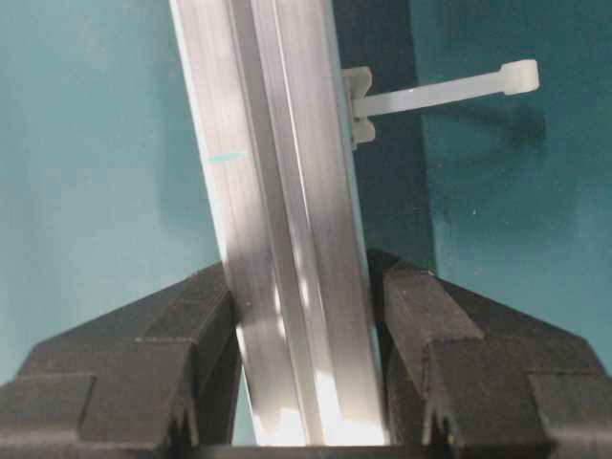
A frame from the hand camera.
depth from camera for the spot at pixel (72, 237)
The depth is 7.4 inches.

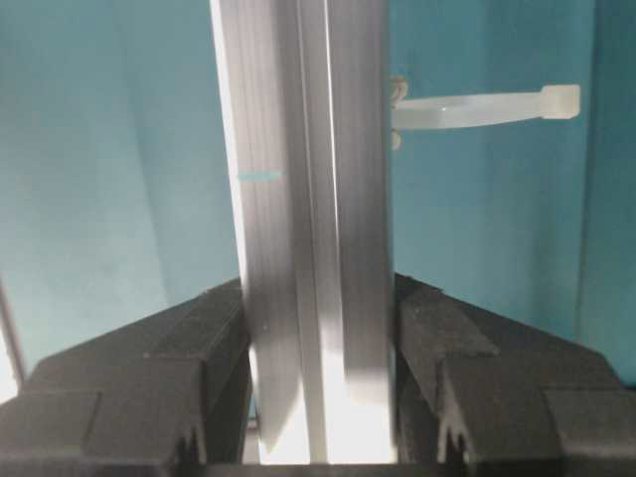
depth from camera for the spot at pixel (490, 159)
The depth is 18.6 inches.

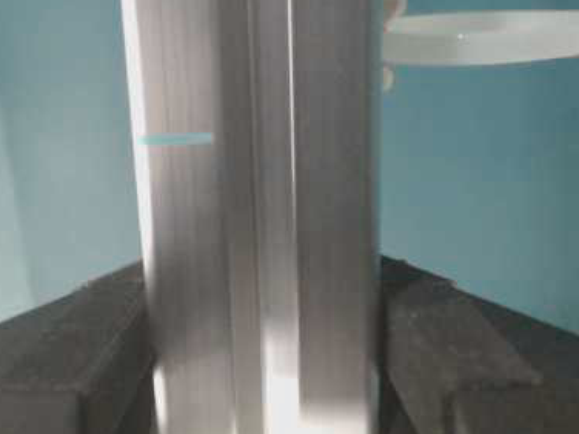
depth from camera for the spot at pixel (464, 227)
The depth is 19.9 inches.

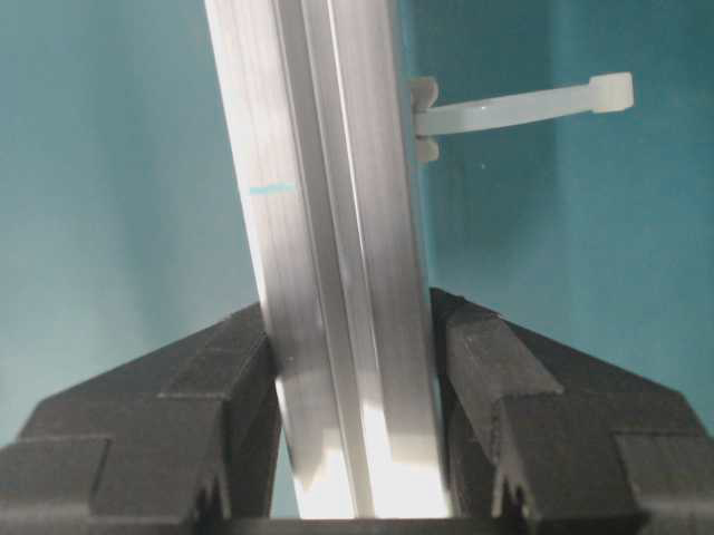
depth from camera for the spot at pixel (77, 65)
The depth is 10.6 inches.

